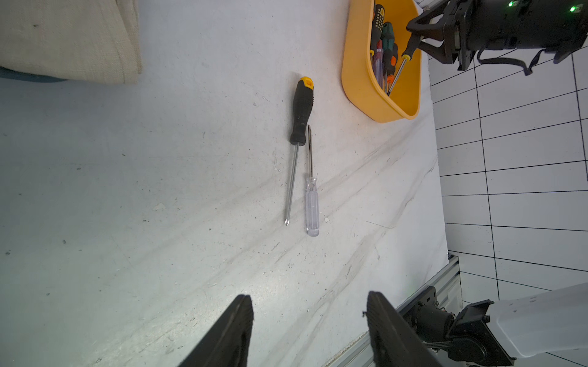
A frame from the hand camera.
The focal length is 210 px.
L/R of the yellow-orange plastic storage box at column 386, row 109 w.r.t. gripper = right
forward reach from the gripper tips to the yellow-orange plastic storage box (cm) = 29.1
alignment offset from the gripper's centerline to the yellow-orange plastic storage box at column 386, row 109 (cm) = right: 13.9 and up: 3.8
